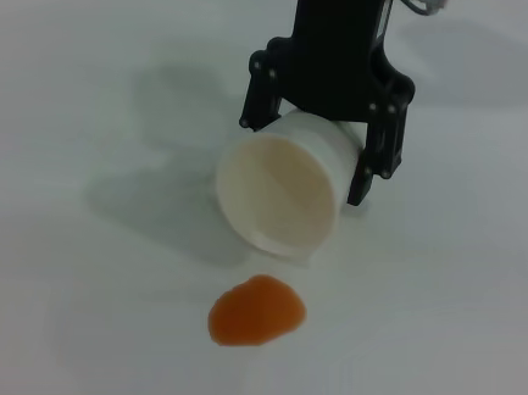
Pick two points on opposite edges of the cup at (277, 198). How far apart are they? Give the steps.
Actual span ~ 8.1 cm
Edges: (263, 252), (301, 113)
Span in the image = sqrt((301 - 263)**2 + (252 - 113)**2) = 144 px
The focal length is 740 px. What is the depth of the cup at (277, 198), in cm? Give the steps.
Depth = focal length * actual span / span in the image = 740 * 8.1 / 144 = 41.6 cm
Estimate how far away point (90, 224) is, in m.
0.43
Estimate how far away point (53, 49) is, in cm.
56.6
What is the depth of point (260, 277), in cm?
40.6
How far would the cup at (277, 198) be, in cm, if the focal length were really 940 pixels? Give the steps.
Depth = focal length * actual span / span in the image = 940 * 8.1 / 144 = 52.9 cm
